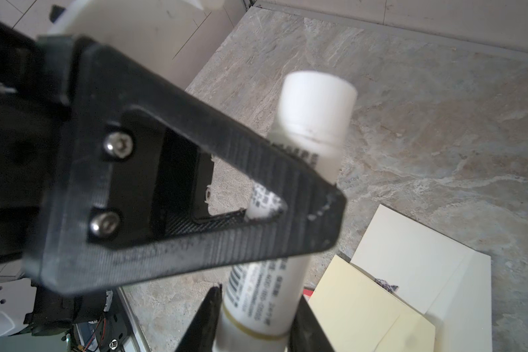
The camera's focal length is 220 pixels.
<question>When adding a border on one side to centre the envelope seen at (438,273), which side gets the border, right or left?</question>
<answer>right</answer>
<question>Which side of the image is free of the envelope, left or right?</question>
<answer>left</answer>
